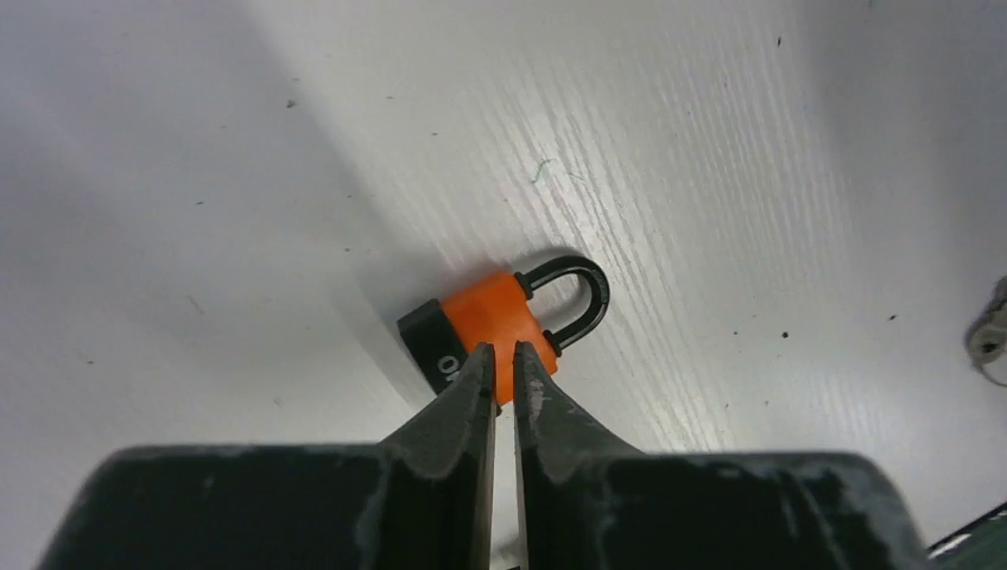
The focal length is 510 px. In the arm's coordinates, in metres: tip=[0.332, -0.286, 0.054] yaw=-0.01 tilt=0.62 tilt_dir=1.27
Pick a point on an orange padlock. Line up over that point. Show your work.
Orange padlock: pixel (493, 318)
Spot straight below the gripper: (493, 326)
Offset right in the image ~ 0.000 m
Offset up in the image ~ 0.003 m
Image right, in the arm's axes = (cos(yaw), sin(yaw)) = (cos(-0.01), sin(-0.01)) = (1.000, -0.010)
Image up, in the arm's axes = (-sin(yaw), cos(yaw)) = (0.010, 1.000)
Move = offset right * image right + offset up * image up = 0.000 * (1.000, -0.010) + 0.003 * (0.010, 1.000) = (0.000, 0.003) m
Goal = tip + move = (0.332, -0.286) + (0.000, 0.003) = (0.332, -0.283) m
Distance to move = sqrt(0.000**2 + 0.003**2) = 0.003 m
Lined up to begin with (within 0.02 m)? 0.003 < 0.02, so yes
